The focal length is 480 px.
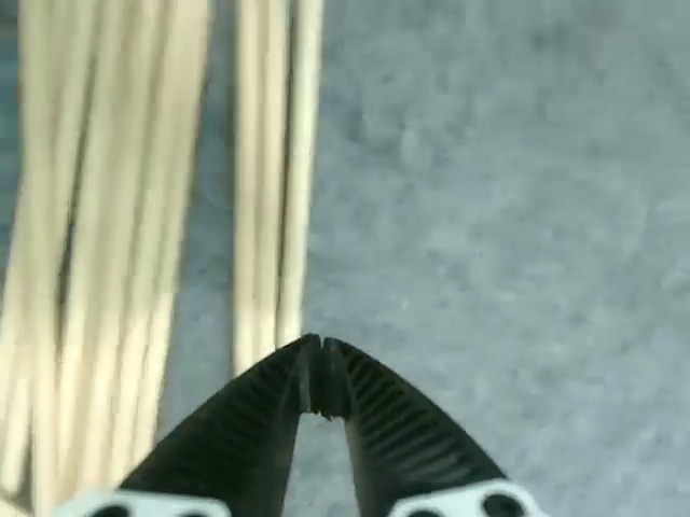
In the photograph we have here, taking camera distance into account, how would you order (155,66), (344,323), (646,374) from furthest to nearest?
(646,374) → (344,323) → (155,66)

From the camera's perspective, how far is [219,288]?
13.7 centimetres

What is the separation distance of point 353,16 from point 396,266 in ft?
0.23

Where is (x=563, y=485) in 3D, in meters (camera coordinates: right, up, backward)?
(0.073, -0.080, -0.173)

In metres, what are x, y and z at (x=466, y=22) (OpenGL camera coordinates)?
(0.032, 0.069, -0.142)

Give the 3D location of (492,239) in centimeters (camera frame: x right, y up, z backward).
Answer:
(4.2, 0.6, -15.3)

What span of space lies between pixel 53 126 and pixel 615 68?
0.16m

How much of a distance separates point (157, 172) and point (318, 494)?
0.11 meters

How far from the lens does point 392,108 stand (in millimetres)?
140

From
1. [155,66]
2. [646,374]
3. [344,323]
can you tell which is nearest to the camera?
[155,66]

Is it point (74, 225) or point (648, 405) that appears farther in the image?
point (648, 405)

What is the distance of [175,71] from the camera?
120mm

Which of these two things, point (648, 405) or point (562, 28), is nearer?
point (562, 28)

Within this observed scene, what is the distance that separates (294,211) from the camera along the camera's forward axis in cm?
13.5

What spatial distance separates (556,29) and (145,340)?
0.492ft

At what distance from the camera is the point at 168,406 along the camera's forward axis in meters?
0.14

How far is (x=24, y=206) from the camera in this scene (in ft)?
0.41

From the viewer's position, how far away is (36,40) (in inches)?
4.69

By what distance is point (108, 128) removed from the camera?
4.79 inches

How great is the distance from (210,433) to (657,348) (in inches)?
6.17

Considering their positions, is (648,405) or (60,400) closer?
(60,400)

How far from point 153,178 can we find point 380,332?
77 millimetres

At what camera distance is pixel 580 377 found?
0.550ft
